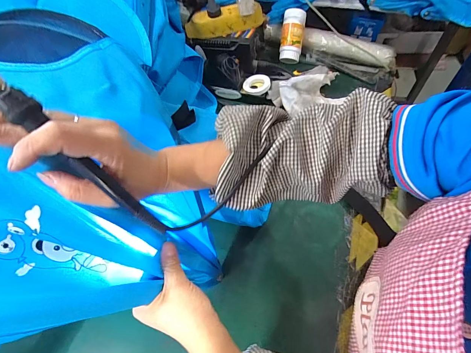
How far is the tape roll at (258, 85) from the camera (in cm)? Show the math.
Edge pixels: (242, 85), (271, 85)
Real size ≈ 6.4 cm
Size in pixels = 271 - 242 = 29 px
Focal length ≈ 270 px
Distance from the camera = focal length · real size / size in pixels = 270 · 6.4 / 29 = 59.6 cm
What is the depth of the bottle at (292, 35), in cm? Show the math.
Edge pixels: (296, 8), (288, 63)
Real size ≈ 13.3 cm
Size in pixels = √((296 - 288)² + (63 - 8)²) = 56 px
Distance from the camera = focal length · real size / size in pixels = 270 · 13.3 / 56 = 64.1 cm
